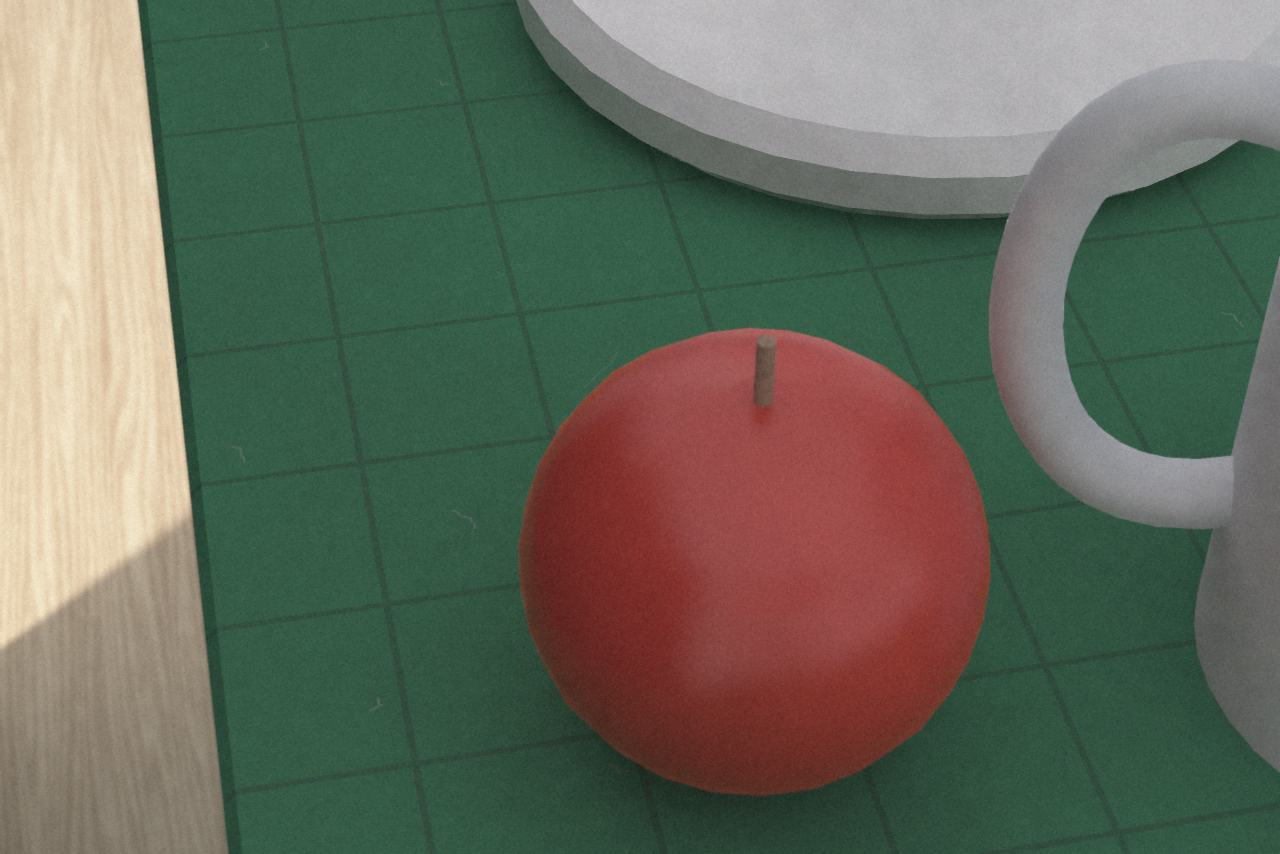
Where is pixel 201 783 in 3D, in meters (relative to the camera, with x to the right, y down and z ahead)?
(-0.270, 0.219, 1.501)

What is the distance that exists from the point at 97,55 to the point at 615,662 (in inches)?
72.66

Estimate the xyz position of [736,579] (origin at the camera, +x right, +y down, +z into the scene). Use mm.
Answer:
(12, 19, 301)

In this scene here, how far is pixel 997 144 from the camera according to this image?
16.59 inches

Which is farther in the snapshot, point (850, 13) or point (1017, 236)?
point (850, 13)

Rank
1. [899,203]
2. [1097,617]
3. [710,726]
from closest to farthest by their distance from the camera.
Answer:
[710,726], [1097,617], [899,203]

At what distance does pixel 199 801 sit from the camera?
4.890 ft

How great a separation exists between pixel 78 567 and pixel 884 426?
1384mm

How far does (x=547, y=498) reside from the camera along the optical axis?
0.319 meters

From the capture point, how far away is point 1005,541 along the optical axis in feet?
1.233

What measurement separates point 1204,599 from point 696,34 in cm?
14.9

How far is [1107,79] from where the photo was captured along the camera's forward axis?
43.4cm

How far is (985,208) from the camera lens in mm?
426

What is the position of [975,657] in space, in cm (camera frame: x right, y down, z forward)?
(4.9, 3.4, 35.8)

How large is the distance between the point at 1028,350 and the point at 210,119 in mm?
189

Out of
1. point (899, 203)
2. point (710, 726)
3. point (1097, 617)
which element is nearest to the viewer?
point (710, 726)

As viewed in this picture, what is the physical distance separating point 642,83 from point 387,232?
2.09 inches

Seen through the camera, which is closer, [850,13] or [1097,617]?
[1097,617]

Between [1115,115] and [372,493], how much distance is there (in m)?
0.138

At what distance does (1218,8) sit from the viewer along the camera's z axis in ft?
1.480

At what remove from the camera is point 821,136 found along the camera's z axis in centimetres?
42.4

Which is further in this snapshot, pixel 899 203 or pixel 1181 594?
pixel 899 203

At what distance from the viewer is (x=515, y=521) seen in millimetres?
378
